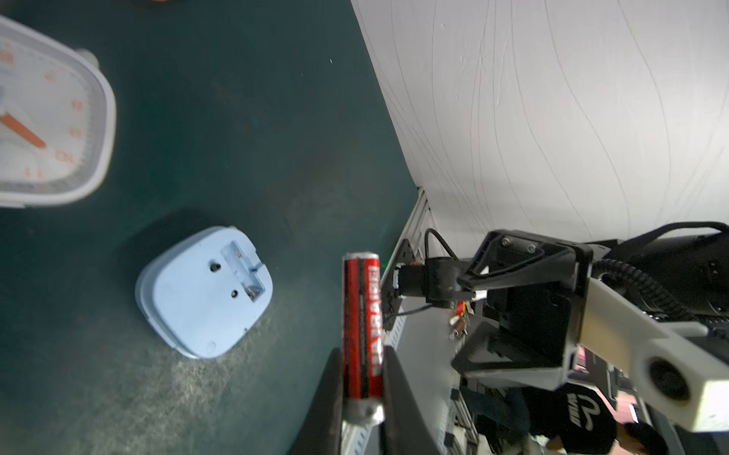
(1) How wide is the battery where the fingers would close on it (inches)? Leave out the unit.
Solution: 0.5
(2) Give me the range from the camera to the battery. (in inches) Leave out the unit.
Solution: 3.7
